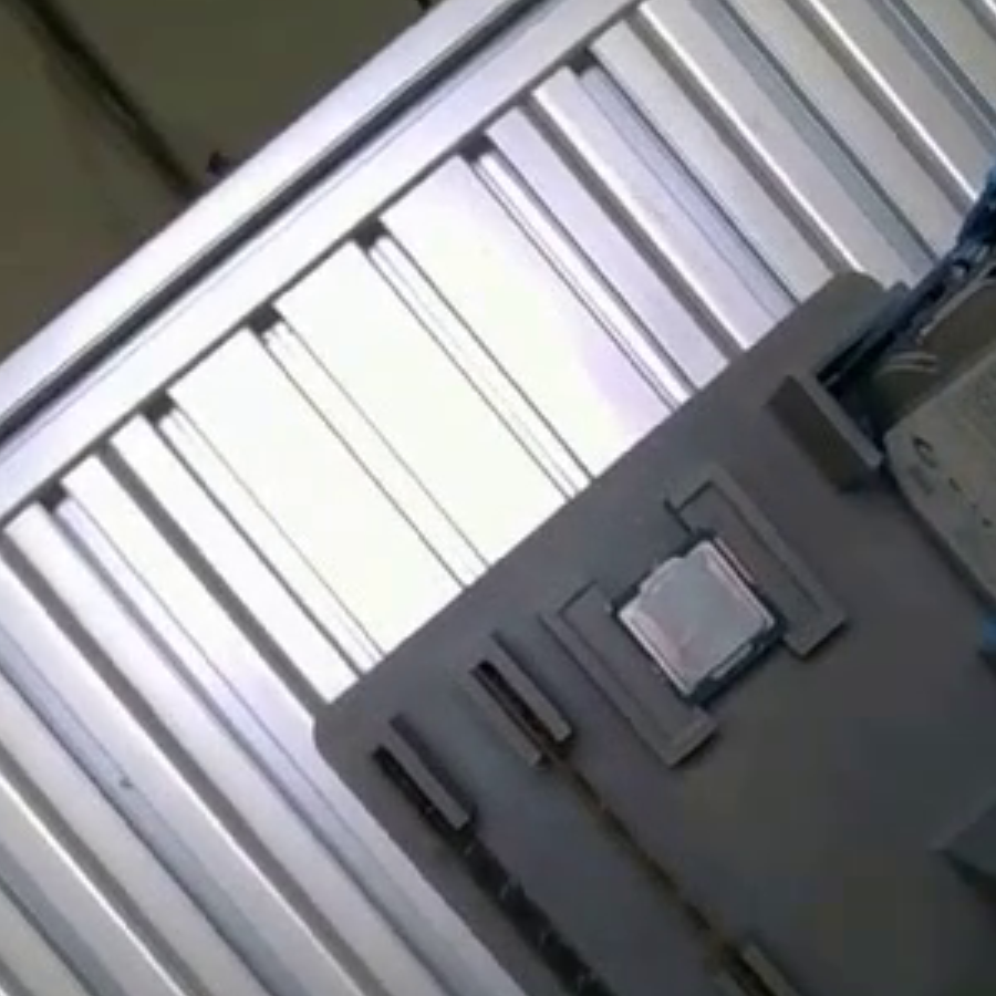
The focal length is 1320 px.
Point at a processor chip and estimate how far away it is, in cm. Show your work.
Position in the image: (698, 622)
Opposite edges: (657, 567), (740, 666)
Size in the image = √((740 - 657)² + (666 - 567)²) = 129 px
Actual size ≈ 3.5 cm
Distance from the camera = focal length × actual size / size in the image = 1320 × 3.5 / 129 = 35.8 cm
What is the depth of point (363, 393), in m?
0.373
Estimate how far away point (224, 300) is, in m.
0.371
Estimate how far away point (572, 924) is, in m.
0.369
